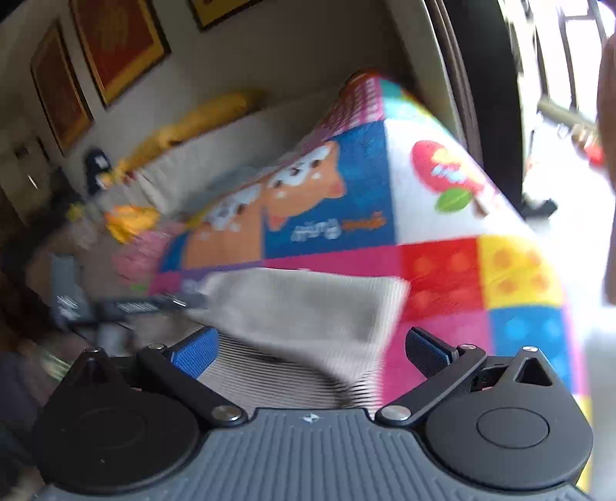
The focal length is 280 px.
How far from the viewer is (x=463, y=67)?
0.372 meters

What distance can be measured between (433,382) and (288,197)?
12.72 inches

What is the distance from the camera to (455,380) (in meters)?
0.067

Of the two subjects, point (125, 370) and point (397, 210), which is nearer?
point (125, 370)

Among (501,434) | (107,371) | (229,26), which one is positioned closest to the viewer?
(501,434)

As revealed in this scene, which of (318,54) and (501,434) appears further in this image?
(318,54)

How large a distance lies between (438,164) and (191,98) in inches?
41.52

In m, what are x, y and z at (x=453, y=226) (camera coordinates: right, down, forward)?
(0.167, -0.042, 0.304)

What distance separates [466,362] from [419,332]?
0.045m

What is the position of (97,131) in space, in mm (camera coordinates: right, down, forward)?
(-1197, -738, 1167)

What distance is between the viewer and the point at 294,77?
36.54 inches

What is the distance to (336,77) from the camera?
90.1cm

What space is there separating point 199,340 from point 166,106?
4.178 ft

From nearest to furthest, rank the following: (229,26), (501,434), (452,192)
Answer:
(501,434), (452,192), (229,26)

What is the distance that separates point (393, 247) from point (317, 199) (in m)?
0.112

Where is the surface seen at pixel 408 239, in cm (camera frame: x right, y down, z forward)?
(11.0, -2.5, 30.8)

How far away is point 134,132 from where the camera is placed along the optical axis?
3.620ft

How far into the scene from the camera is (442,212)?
31.1 centimetres

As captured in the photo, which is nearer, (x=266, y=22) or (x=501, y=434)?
(x=501, y=434)

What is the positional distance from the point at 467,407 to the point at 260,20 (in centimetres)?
128.4

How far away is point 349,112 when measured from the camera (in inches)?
17.58

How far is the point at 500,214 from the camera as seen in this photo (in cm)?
30.4

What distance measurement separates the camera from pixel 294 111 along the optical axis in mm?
888
